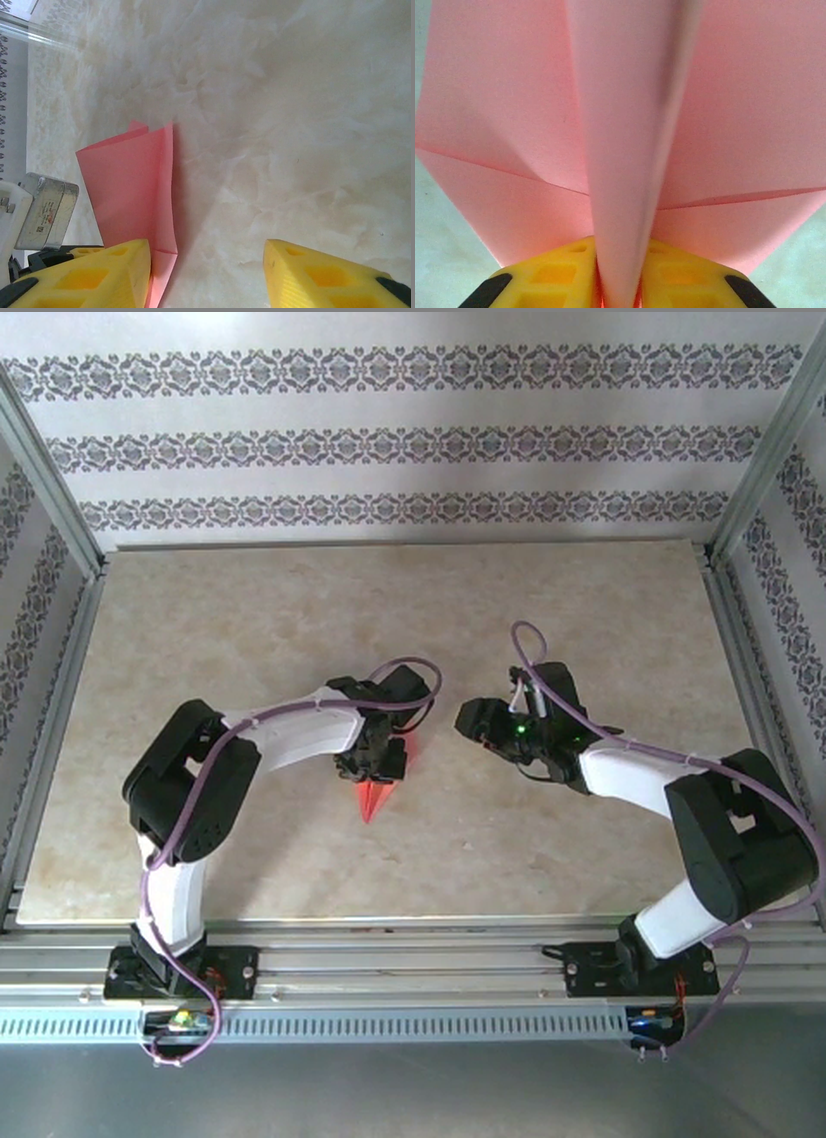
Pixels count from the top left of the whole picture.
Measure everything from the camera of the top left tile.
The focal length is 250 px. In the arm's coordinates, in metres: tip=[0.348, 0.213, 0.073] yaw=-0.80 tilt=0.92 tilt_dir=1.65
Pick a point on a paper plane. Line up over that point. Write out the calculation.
Paper plane: at (132, 186)
Going straight down, the gripper lands at: (288, 227)
Error right in the image ≈ -0.127 m
Error up in the image ≈ 0.020 m
Image right, in the arm's axes = (cos(yaw), sin(yaw)) = (cos(-0.80), sin(-0.80)) = (0.697, -0.717)
Image up, in the arm's axes = (-sin(yaw), cos(yaw)) = (0.717, 0.697)
Move = error right × image right + error up × image up = -0.127 × (0.697, -0.717) + 0.020 × (0.717, 0.697) = (-0.074, 0.105) m
Goal = tip + move = (0.348, 0.213) + (-0.074, 0.105) = (0.274, 0.318) m
Length of the move = √((-0.074)² + 0.105²) = 0.128 m
Lined up already (within 0.02 m)? 0.128 ≥ 0.02, so no
